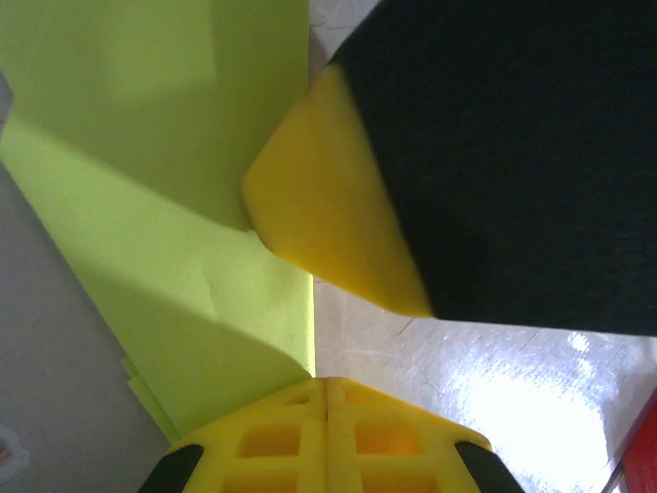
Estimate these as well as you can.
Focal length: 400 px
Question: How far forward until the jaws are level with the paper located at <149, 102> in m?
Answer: 0.005m

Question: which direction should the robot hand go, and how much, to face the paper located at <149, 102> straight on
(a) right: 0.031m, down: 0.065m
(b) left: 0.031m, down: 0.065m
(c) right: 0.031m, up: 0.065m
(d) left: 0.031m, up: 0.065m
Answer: (d) left: 0.031m, up: 0.065m

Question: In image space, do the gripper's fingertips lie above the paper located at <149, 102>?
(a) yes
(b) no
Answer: (b) no

